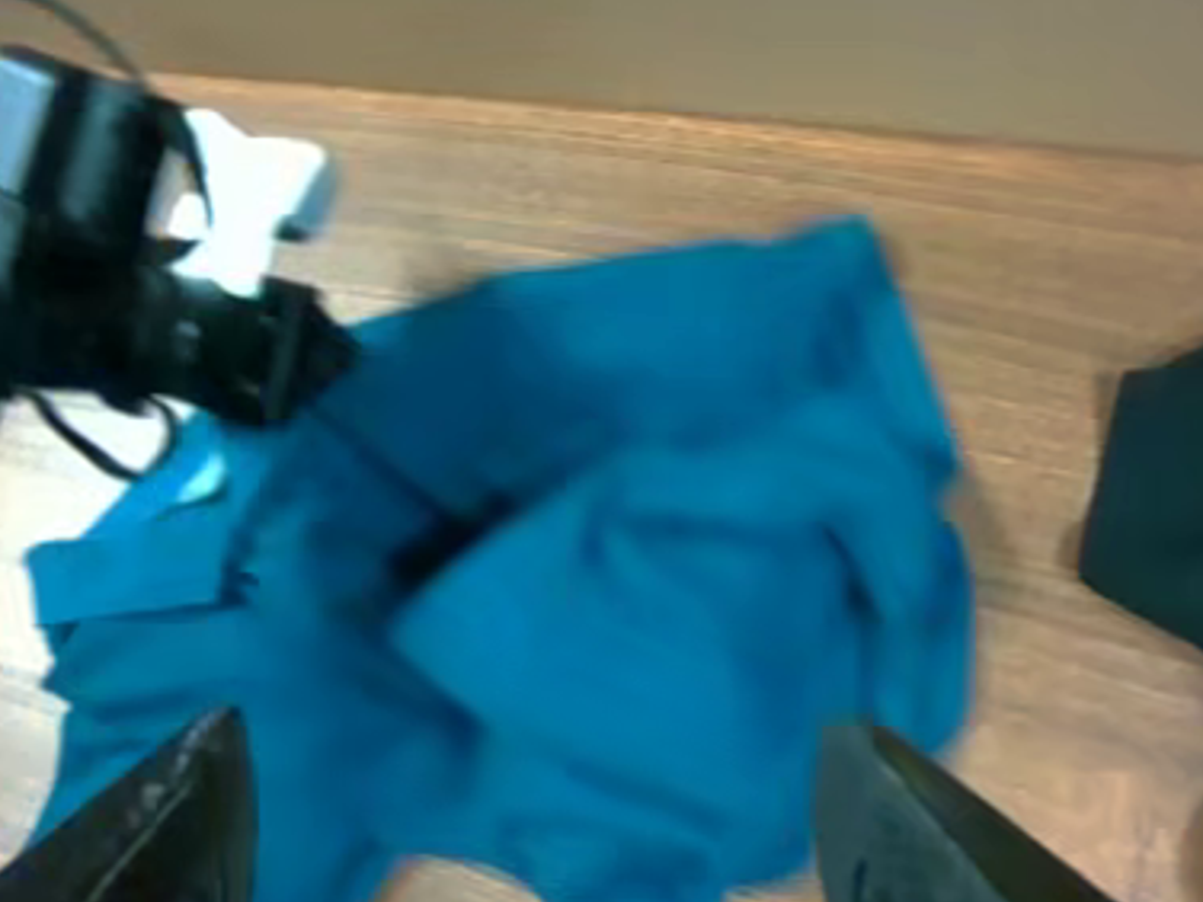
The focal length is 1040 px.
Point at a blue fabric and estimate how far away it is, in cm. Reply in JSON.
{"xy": [535, 586], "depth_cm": 44.9}
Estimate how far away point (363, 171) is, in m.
0.62
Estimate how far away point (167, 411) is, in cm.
52.7
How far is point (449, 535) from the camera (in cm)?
51.1
